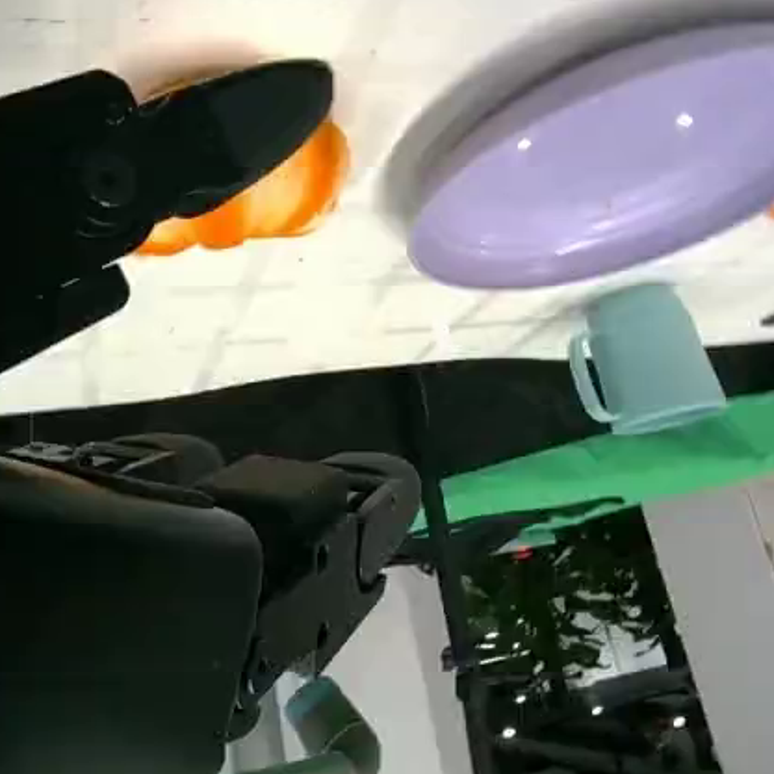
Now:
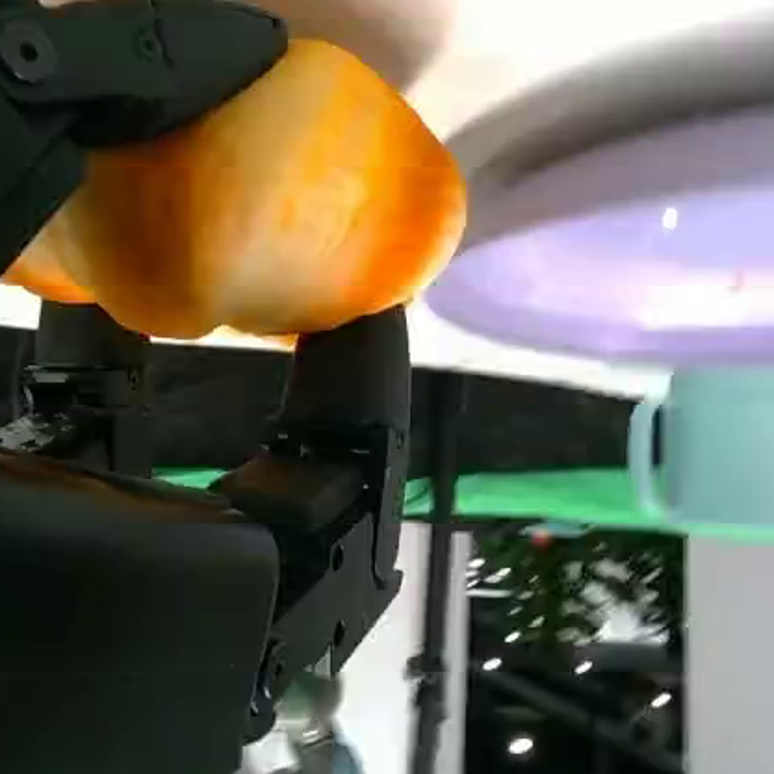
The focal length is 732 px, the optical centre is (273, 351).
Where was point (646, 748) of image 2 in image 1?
[680, 772]
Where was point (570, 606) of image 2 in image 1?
[566, 638]
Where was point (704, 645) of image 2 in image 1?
[696, 633]
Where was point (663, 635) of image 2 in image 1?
[658, 648]
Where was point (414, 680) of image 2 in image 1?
[449, 672]
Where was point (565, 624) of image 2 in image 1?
[566, 661]
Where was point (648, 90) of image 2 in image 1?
[520, 68]
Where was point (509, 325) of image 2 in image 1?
[466, 271]
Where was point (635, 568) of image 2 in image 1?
[613, 591]
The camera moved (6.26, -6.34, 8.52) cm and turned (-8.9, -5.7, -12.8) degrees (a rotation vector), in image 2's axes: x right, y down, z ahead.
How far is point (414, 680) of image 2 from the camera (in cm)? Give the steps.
Match in image 1: (449, 672)
Lens distortion: small
Corrected for the turn = (449, 672) rotated by (8.9, 5.7, 12.8) degrees = (454, 588)
Shift in y = 588 − 680 = -92 px
Pixels from centre = 588 − 351 = 237 px
Depth = (focal length × move down − pixels from centre × move ahead) ÷ shift = (732 × (-6.34) − 237 × 8.52) ÷ (-92) = (-4640.88 − 2019.24) ÷ (-92) = -6660.12 ÷ (-92) = 72.4 cm
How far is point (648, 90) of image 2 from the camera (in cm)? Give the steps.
Match in image 1: (520, 68)
Lens distortion: small
Corrected for the turn = (520, 68) rotated by (8.9, 5.7, 12.8) degrees = (704, -8)
Shift in y = -8 − 90 = -98 px
Pixels from centre = -8 − 351 = -359 px
Depth = (focal length × move down − pixels from centre × move ahead) ÷ shift = (732 × (-6.34) − (-359) × 8.52) ÷ (-98) = (-4640.88 − (-3058.68)) ÷ (-98) = -1582.2 ÷ (-98) = 16.1 cm
